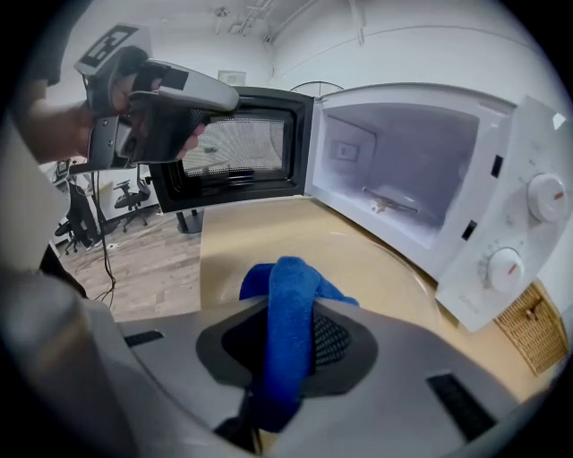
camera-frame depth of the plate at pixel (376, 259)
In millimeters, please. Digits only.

183

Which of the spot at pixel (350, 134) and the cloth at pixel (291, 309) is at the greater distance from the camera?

spot at pixel (350, 134)

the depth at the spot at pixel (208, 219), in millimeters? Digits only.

249

